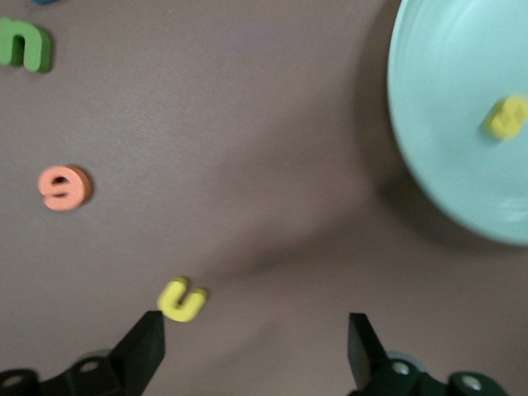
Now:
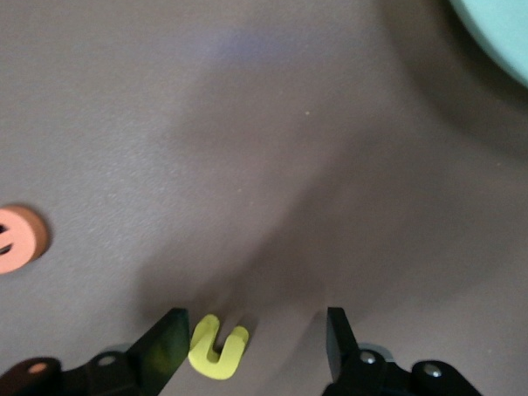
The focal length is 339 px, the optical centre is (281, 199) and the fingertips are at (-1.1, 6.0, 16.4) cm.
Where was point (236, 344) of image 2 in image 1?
[197, 299]
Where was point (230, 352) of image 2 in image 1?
[191, 305]
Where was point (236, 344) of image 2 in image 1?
[197, 299]
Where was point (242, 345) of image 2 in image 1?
[201, 301]
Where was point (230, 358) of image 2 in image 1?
[190, 308]
